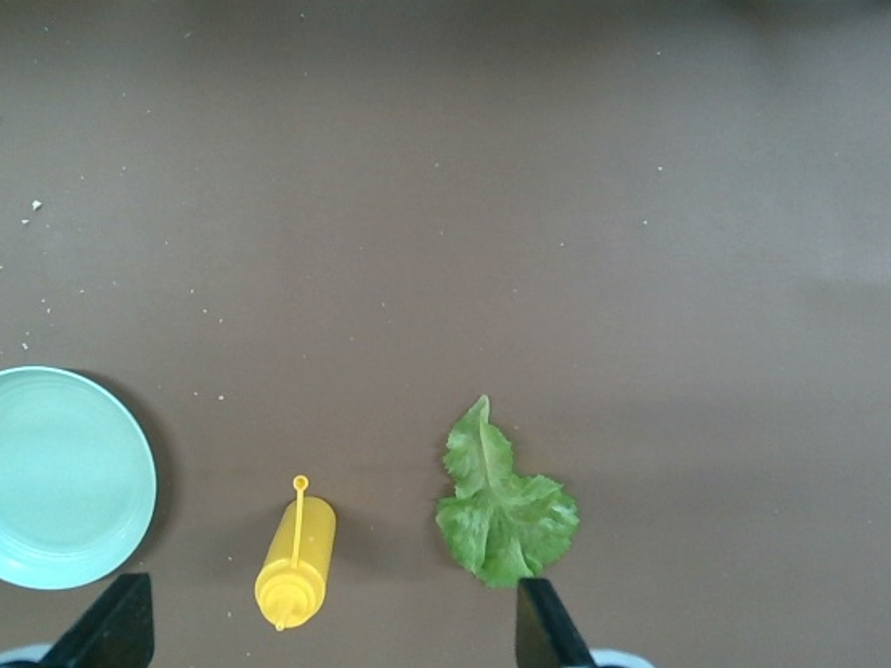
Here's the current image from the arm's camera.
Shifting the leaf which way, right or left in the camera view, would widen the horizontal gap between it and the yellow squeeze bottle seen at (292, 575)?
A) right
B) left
A)
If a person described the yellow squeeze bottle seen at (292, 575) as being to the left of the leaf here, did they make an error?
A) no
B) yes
A)
